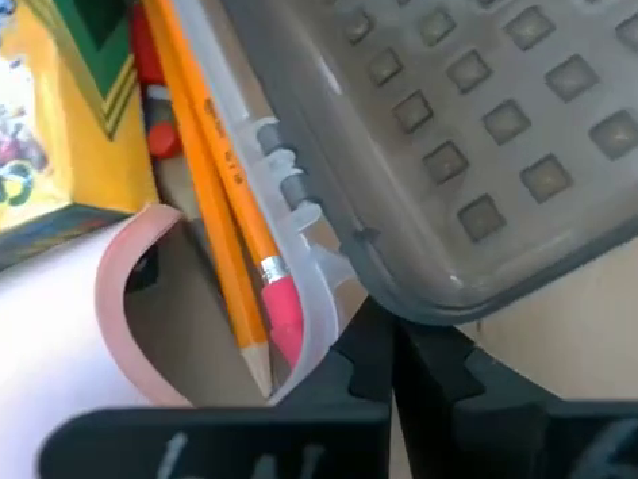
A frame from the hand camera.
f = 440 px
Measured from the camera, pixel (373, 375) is 0.06m away.
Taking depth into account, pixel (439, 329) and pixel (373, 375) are 0.02m apart.
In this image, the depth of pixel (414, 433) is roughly 0.08m.
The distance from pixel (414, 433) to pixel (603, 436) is 0.06m.
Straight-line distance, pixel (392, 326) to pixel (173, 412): 0.05m.
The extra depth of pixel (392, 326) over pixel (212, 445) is 0.05m.
